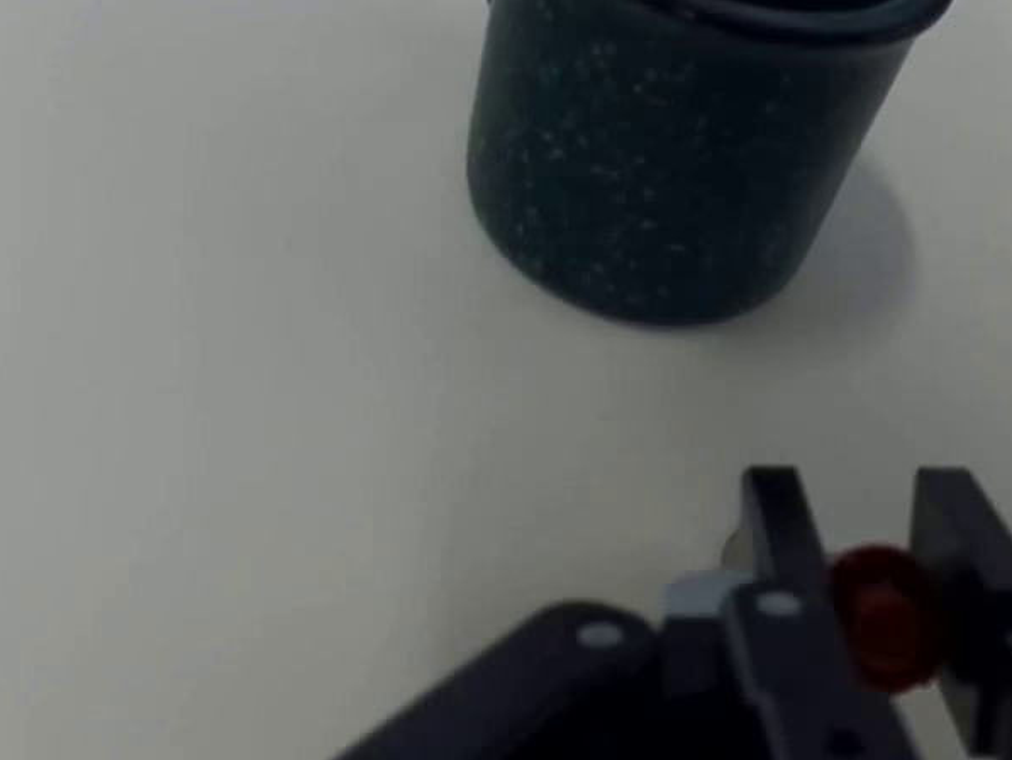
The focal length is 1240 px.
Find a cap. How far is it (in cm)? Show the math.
Location: (889, 621)
Opposite edges: (871, 545), (918, 685)
Size in pixels = sqrt((918 - 871)^2 + (685 - 545)^2) = 148 px
True size: about 1.8 cm
Distance from the camera = focal length * true size / size in pixels = 1240 * 1.8 / 148 = 15.1 cm
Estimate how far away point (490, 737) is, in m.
0.104
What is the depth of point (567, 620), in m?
0.122
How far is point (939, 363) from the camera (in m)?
0.326
